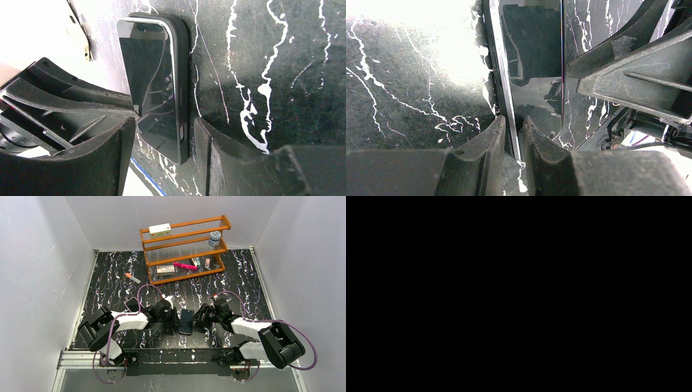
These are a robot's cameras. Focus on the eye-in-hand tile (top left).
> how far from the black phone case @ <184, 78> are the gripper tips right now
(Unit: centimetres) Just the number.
4.0
